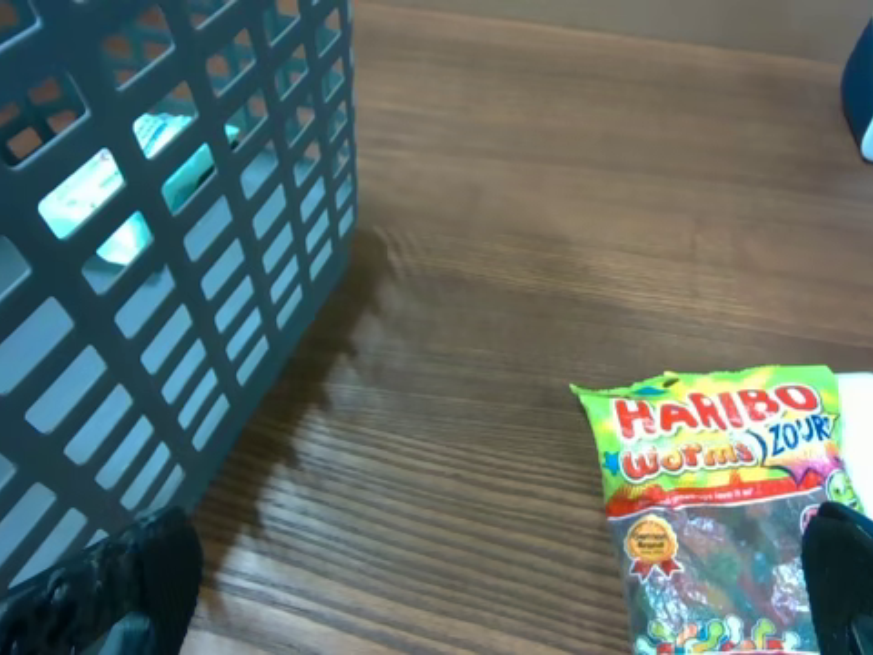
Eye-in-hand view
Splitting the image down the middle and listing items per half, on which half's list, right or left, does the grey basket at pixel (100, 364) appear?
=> left
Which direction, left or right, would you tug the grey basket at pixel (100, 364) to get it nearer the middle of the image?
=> right
